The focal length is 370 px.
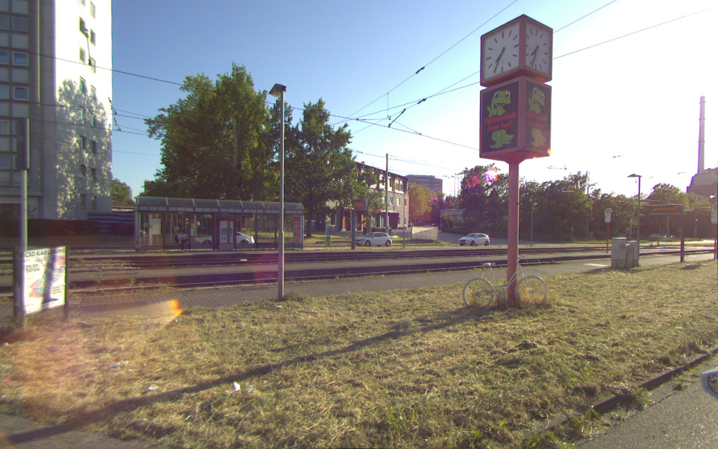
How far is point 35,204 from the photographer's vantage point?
33431mm

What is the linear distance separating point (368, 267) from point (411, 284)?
5.92 meters

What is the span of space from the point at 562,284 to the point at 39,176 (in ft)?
138

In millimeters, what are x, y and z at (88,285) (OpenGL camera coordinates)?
(-7189, -1468, -9694)

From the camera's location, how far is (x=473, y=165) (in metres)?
76.4

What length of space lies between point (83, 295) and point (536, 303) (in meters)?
9.13

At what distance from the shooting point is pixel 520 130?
22.3 feet

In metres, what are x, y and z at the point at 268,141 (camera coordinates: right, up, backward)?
(-9.63, 8.47, -38.18)

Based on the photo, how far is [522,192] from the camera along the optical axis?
77.7 metres

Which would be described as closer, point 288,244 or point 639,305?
point 639,305

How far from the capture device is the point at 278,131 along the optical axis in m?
7.92

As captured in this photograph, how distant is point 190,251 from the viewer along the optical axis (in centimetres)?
1880

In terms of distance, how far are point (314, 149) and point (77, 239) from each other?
2353cm

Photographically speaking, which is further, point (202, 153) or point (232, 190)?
point (202, 153)

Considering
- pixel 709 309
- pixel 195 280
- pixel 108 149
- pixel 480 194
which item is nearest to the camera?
pixel 709 309

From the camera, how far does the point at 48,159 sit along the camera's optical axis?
33562mm

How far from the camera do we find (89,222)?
101ft

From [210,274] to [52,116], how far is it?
3377 cm

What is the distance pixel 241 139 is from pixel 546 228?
193 ft

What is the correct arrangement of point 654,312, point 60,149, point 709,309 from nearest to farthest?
point 654,312 < point 709,309 < point 60,149

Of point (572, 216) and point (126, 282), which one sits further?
point (572, 216)

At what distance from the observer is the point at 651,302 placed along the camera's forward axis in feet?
25.0

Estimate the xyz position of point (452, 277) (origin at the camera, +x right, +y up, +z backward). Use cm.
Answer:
(289, -154, -1167)
